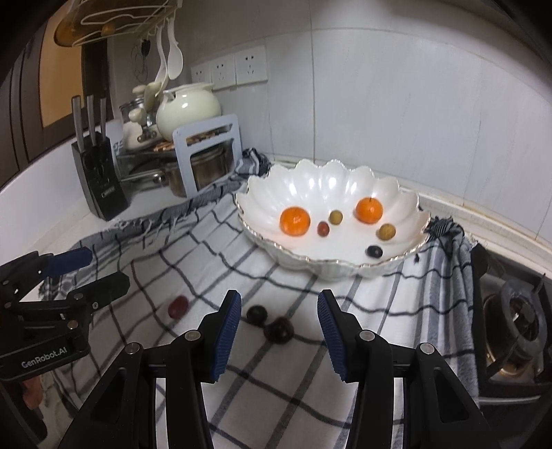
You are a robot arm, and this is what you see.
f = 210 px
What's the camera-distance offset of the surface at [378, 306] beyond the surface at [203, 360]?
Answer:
My estimate is 14.8 centimeters.
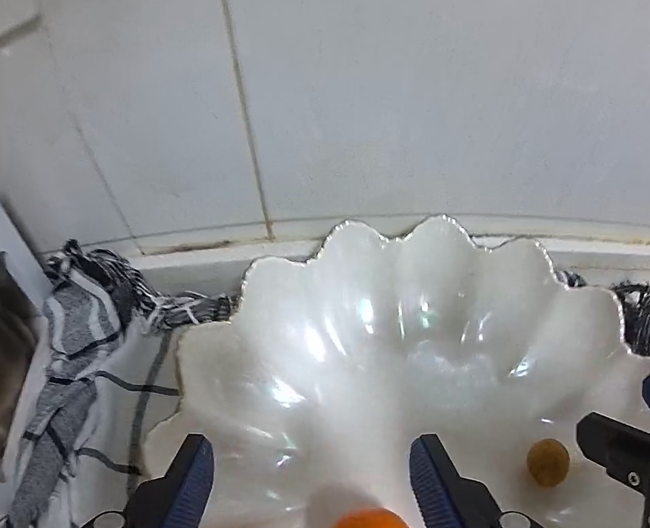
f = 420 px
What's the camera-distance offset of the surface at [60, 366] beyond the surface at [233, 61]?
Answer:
My estimate is 4.1 centimeters.
